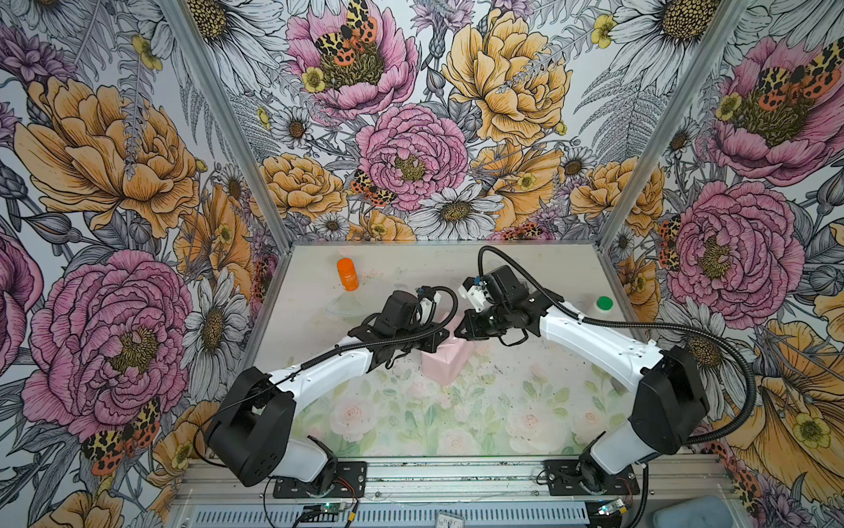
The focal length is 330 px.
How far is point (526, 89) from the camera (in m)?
0.888
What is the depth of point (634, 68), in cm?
84.9
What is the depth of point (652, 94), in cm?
89.2
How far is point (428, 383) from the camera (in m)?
0.900
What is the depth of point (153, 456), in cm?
67.5
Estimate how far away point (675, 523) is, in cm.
67.8
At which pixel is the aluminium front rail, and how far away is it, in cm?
(697, 478), 76.6 cm
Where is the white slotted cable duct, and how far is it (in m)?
(481, 515), 0.713 m
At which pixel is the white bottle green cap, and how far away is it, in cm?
(604, 304), 95.4 cm
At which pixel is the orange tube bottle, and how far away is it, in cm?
(348, 271), 105.5 cm
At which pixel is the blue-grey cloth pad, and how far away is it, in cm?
(703, 511), 68.6 cm
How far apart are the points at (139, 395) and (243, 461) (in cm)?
39.5
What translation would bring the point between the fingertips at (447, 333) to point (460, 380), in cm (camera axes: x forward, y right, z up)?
6.0, 3.6, -13.8
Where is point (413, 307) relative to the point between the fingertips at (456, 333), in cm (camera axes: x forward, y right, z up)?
-14.1, -9.7, 7.8
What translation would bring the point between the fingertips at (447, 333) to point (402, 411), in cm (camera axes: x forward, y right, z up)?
0.4, -11.4, -19.9
